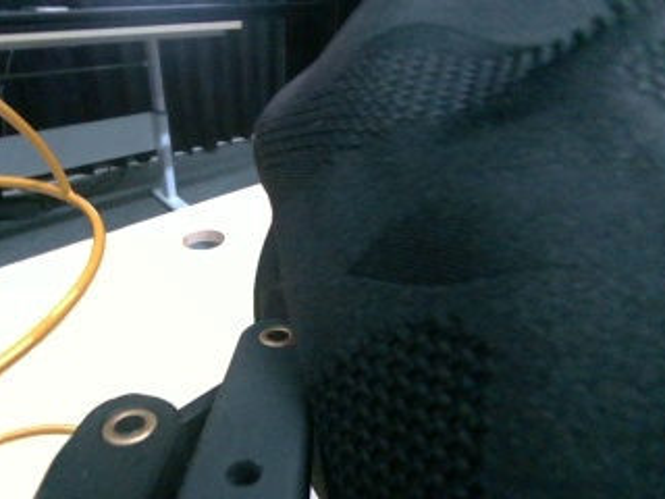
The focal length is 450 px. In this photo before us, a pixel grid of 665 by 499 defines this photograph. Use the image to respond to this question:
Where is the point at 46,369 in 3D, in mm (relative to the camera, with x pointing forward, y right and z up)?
(333, -225, -94)

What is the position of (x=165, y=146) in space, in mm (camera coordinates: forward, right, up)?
(1746, -670, 412)

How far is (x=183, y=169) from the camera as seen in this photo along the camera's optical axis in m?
2.245

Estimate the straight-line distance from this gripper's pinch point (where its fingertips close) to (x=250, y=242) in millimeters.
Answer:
418

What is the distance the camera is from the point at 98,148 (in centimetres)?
160.5

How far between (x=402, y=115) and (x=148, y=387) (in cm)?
32.5

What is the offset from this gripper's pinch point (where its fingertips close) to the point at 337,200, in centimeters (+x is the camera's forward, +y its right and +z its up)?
(-4.5, 0.2, 1.5)

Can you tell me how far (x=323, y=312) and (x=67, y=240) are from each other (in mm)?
1834

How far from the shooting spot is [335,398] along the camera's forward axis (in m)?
0.067

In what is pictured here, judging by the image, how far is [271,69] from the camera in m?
2.470

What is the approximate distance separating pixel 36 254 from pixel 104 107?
0.716 m

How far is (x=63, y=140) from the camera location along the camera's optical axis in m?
1.504

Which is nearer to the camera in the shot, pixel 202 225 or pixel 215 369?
pixel 215 369

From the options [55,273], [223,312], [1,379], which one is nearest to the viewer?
[1,379]

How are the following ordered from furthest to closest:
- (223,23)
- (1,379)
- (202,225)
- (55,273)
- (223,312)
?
(223,23) > (202,225) > (55,273) > (223,312) > (1,379)

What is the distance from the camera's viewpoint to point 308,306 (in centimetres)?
7.3

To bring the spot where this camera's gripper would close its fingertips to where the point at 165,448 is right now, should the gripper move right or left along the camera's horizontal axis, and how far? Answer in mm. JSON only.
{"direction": "left", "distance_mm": 22}

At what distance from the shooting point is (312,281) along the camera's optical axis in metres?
0.072

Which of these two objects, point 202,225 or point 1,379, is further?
point 202,225

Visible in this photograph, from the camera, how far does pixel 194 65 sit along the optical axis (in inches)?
84.39

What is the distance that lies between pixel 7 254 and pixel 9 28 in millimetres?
952

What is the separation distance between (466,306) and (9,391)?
0.374m

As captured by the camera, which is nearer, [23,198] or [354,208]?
[354,208]

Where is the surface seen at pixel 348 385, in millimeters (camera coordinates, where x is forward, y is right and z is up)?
(66, 2, -20)

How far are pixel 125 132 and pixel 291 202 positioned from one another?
1815 millimetres

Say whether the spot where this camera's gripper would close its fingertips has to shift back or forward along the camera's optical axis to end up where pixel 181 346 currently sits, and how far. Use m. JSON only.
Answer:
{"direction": "forward", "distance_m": 0.254}

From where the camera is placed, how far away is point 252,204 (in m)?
0.603
